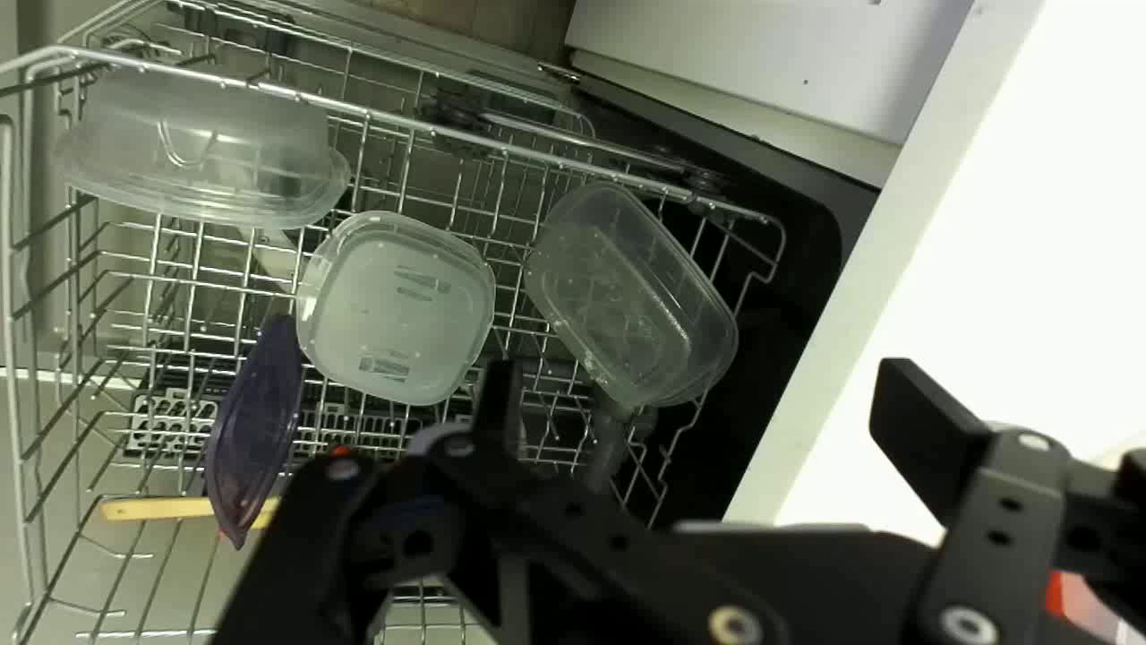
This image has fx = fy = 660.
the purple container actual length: 17.2 centimetres.
